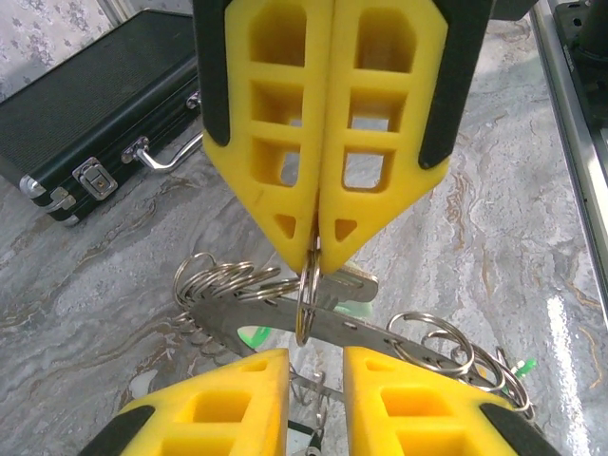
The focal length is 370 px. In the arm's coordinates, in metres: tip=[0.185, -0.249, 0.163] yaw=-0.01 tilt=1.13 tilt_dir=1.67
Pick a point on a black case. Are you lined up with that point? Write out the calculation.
Black case: at (123, 95)
Where the gripper would land if it went straight down: (376, 454)
Offset right in the image ≈ -0.217 m
Offset up in the image ≈ 0.317 m
Image right, in the arm's axes = (cos(yaw), sin(yaw)) = (cos(-0.01), sin(-0.01)) = (1.000, -0.010)
Image up, in the arm's axes = (-sin(yaw), cos(yaw)) = (0.010, 1.000)
Move = offset right × image right + offset up × image up = -0.217 × (1.000, -0.010) + 0.317 × (0.010, 1.000) = (-0.214, 0.319) m
Target = tip + move = (0.185, -0.249) + (-0.214, 0.319) = (-0.029, 0.070) m
Length of the move = √((-0.214)² + 0.319²) = 0.384 m
Lined up (within 0.02 m)? 0.384 ≥ 0.02, so no
